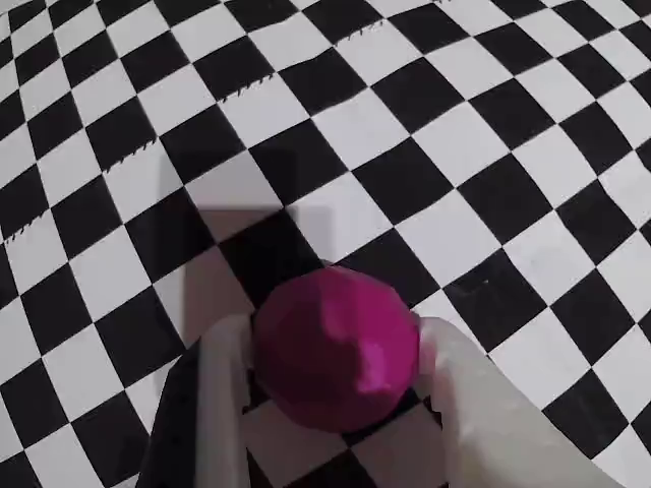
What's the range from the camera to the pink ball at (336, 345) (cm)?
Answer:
About 10.9 centimetres
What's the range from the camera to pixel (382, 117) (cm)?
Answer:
About 15.6 centimetres
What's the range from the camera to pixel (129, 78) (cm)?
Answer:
About 16.0 centimetres
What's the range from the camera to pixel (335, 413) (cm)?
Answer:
About 11.1 centimetres
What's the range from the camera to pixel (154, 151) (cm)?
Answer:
About 14.9 centimetres
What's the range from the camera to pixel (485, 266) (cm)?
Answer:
About 13.9 centimetres
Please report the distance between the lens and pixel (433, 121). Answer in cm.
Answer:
About 15.5 centimetres
